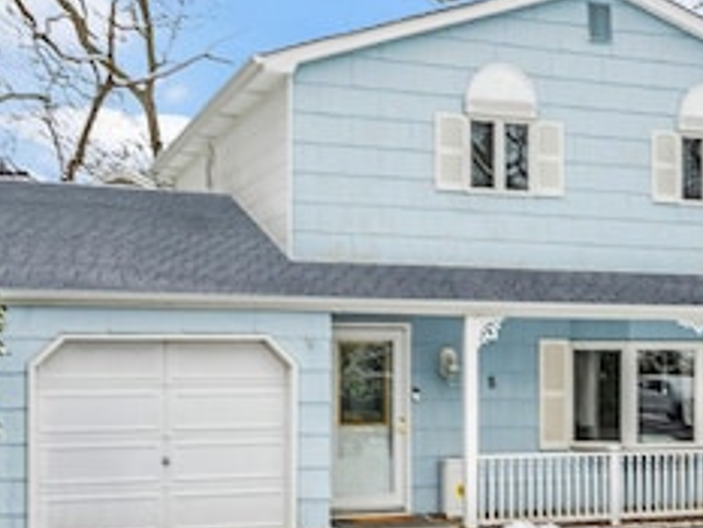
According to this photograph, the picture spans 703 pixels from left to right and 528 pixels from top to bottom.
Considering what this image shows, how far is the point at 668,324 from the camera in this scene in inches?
579

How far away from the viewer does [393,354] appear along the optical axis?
14089mm

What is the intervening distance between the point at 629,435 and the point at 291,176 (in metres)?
5.34

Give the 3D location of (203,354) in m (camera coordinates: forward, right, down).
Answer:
(12.68, -1.55, 0.99)

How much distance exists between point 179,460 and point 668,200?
718 cm

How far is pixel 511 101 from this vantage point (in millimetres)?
14737

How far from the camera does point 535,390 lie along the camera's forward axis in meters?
14.4

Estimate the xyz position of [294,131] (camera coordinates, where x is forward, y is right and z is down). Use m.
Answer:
(14.05, -0.63, -1.52)

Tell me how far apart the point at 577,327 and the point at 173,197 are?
569cm

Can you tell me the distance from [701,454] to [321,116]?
240 inches

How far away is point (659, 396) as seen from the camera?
1479cm

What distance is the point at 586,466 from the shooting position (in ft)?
44.5

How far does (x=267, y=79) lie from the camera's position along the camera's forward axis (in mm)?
14413

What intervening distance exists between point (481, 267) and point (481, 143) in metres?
1.58

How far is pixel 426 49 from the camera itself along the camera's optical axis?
48.0 feet

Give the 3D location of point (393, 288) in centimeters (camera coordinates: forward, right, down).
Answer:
(1323, 50, 28)

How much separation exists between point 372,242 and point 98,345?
3.55 meters

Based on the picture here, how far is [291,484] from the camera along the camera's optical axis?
1262cm
